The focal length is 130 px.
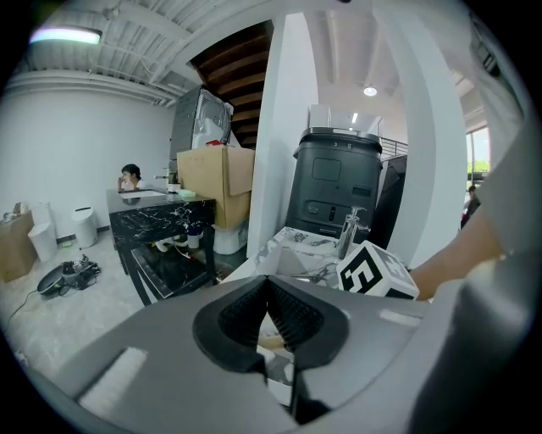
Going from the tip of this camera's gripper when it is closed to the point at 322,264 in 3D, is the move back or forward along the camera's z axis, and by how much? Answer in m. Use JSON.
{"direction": "forward", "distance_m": 0.269}

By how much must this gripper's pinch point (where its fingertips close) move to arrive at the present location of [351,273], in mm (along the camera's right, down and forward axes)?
(90, 15, 16)

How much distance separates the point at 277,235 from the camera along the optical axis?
0.43 meters

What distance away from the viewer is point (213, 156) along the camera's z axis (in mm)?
612

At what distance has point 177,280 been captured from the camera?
0.66m

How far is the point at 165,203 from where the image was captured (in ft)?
1.50

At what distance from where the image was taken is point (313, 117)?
61.61 inches

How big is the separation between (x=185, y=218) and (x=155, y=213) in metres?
0.15

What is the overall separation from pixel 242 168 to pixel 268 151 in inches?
7.53

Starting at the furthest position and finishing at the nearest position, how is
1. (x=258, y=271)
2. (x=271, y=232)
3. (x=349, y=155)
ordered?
(x=271, y=232) → (x=349, y=155) → (x=258, y=271)

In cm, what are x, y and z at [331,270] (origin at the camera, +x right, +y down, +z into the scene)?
(20.6, 18.0, 36.9)

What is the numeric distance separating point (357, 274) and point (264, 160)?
764mm

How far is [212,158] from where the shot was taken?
2.027 feet

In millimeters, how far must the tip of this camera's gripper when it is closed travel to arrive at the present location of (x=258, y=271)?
168

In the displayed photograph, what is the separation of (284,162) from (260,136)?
0.31 m

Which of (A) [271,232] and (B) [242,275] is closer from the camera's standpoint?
(B) [242,275]

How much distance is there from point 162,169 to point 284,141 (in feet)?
9.32

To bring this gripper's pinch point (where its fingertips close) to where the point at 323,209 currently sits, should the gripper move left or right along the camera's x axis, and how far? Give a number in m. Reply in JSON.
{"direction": "right", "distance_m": 0.326}

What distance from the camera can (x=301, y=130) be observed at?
1.30 m

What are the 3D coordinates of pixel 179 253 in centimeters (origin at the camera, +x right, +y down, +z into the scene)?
(-74.2, 31.8, 92.5)

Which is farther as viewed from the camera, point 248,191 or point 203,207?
point 248,191

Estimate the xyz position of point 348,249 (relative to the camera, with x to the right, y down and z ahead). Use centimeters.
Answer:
(26.2, 11.2, 36.8)

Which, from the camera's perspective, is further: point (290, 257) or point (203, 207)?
point (203, 207)

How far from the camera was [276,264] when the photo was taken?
406mm

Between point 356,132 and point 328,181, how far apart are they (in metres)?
0.32

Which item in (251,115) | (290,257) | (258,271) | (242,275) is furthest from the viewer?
(251,115)

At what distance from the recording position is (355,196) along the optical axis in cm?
65.4
